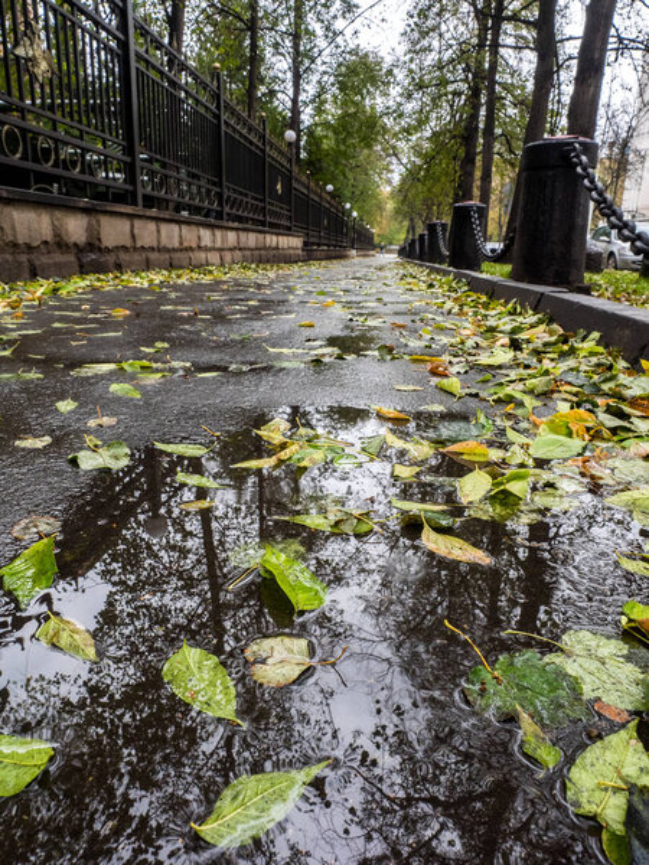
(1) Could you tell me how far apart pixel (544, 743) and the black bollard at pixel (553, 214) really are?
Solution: 207 centimeters
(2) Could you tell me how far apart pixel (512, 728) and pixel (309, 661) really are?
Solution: 30 centimeters
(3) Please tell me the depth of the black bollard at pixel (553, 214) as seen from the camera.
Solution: 269 centimeters
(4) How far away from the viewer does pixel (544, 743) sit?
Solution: 108 centimeters
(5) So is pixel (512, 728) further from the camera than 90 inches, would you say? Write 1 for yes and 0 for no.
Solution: 0
